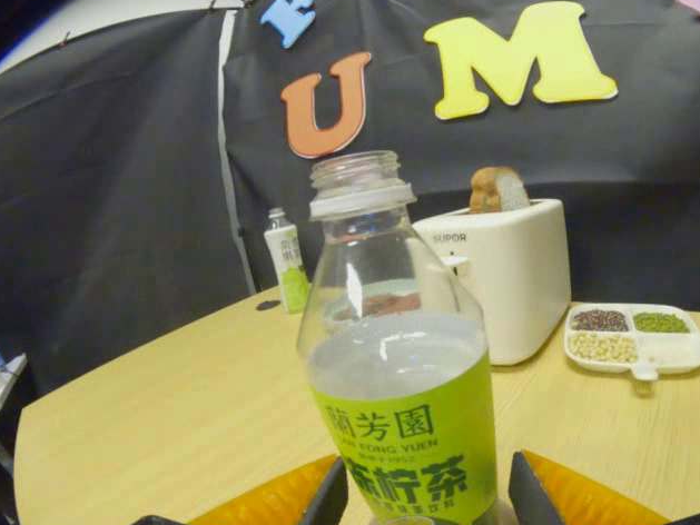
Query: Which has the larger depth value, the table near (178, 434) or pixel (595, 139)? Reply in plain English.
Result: Depth comparison of the table near (178, 434) and pixel (595, 139): the farther is pixel (595, 139).
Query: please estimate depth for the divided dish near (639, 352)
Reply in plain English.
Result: In this image, the depth of the divided dish near (639, 352) is roughly 23.7 cm.
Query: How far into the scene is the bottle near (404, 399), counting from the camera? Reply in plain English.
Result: From where the picture was taken, the bottle near (404, 399) is about 8.9 cm away.
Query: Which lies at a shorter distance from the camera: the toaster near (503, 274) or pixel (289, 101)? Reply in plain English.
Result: Measured from the camera, the closer of the toaster near (503, 274) and pixel (289, 101) is the toaster near (503, 274).
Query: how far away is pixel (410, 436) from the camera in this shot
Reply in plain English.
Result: Along the camera's viewing axis, pixel (410, 436) is 9.0 cm out.
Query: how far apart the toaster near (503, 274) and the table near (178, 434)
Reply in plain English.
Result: Measured in 3D, the distance from the toaster near (503, 274) to the table near (178, 434) is 37.6 cm.
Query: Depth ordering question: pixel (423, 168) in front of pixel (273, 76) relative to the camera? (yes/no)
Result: yes
